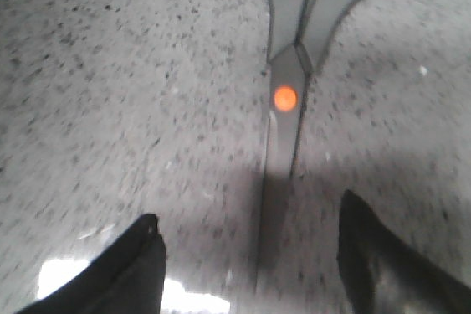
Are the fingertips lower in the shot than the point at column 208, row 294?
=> No
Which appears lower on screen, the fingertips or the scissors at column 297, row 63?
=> The fingertips
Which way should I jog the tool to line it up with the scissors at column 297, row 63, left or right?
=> Right
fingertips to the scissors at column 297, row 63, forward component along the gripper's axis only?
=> ~0.081 metres
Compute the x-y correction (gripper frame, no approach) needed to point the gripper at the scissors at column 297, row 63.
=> Right by 0.019 metres; up by 0.034 metres
